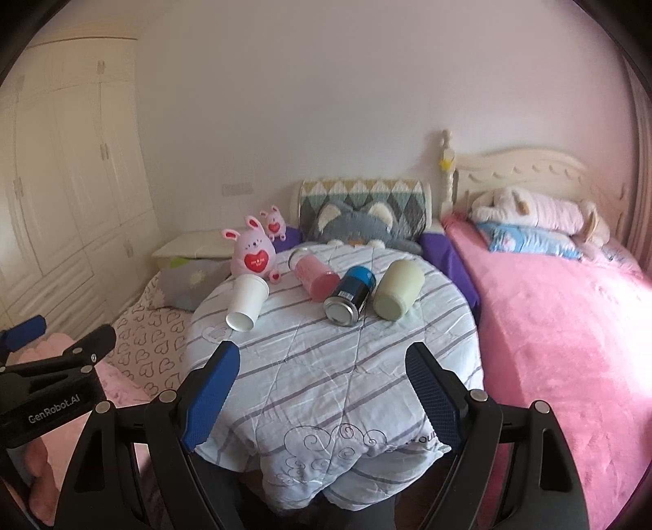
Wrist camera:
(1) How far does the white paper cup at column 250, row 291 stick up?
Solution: about 6.6 cm
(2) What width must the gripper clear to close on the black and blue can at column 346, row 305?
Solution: about 5.8 cm
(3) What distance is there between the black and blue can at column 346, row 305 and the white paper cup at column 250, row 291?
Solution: about 17.6 cm
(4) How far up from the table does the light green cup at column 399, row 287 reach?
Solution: about 6.8 cm
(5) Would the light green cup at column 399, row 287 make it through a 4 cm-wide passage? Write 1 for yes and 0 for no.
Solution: 0
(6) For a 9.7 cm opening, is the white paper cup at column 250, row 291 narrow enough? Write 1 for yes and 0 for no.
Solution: 1
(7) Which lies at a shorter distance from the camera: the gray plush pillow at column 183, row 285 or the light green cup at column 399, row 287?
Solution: the light green cup
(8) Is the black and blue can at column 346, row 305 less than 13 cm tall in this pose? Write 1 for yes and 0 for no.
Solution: 1
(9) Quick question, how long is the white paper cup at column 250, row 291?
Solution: about 11.1 cm
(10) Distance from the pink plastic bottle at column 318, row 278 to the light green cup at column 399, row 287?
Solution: about 15.4 cm
